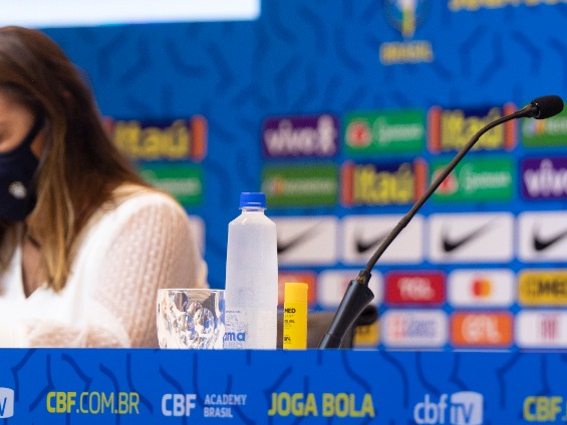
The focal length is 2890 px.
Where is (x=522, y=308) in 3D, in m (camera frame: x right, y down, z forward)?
(0.75, 0.30, 9.08)

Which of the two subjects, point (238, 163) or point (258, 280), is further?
point (238, 163)

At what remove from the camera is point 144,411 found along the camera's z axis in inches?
139

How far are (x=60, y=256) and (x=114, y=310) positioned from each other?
0.32 m

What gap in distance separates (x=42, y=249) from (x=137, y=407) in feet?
8.04

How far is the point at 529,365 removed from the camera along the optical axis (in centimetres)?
319

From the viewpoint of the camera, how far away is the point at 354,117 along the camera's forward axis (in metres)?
9.53

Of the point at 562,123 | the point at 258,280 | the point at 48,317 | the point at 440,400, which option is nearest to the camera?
the point at 440,400

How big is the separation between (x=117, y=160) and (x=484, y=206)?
3.14m

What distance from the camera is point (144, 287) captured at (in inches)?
222

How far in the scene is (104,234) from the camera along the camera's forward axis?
5769 mm

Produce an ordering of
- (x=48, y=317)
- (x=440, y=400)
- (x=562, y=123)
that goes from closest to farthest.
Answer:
(x=440, y=400) < (x=48, y=317) < (x=562, y=123)

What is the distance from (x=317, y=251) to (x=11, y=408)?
5.94 metres

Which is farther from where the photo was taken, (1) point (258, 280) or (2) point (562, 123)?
(2) point (562, 123)

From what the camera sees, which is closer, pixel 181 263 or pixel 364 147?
pixel 181 263

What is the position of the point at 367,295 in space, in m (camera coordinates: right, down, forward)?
(0.13, 0.13, 4.38)

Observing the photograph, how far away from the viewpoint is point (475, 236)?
30.3ft

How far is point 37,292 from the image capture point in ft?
19.5

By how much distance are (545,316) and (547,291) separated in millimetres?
79

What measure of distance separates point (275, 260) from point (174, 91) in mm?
5500

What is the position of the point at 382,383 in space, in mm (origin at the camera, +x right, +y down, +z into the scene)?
(114, 197, 3317)

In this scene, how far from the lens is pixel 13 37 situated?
6.13 meters

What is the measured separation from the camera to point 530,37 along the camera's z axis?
9.20 metres
